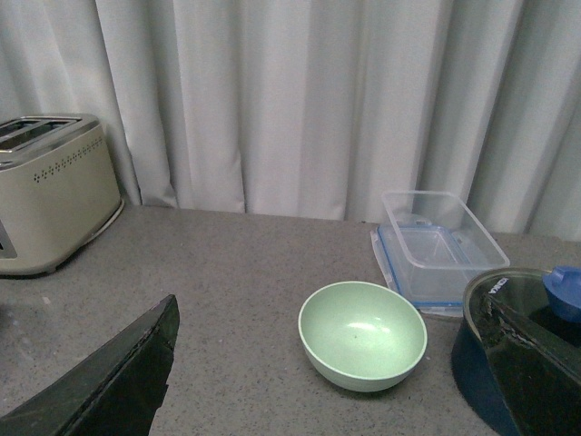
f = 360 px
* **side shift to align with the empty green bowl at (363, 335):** Right: 7.8 centimetres
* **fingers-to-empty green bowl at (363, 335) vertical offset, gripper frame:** Down: 26.4 centimetres
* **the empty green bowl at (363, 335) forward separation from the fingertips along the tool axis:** 23.1 centimetres
